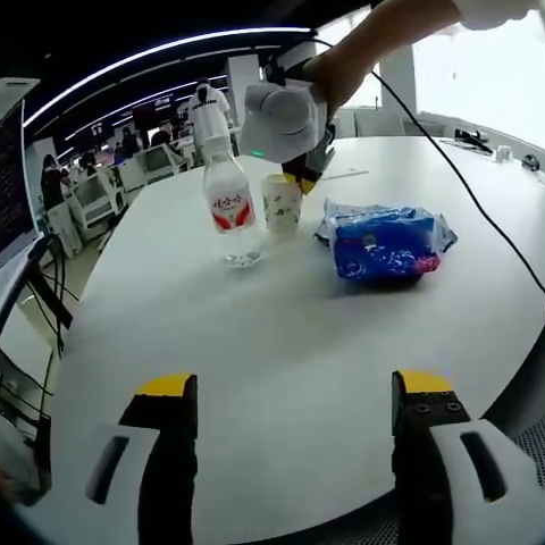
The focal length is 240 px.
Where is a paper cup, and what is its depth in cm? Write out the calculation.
Location: (281, 193)
Endpoints: (263, 203), (301, 203)
Size in the image = 301 - 263 = 38 px
True size ≈ 5.6 cm
Distance = focal length * true size / size in the image = 240 * 5.6 / 38 = 35.4 cm
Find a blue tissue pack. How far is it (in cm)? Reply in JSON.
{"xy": [379, 243], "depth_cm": 27.7}
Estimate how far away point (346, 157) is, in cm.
77.9
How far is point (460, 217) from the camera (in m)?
0.383
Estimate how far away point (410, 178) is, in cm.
56.2
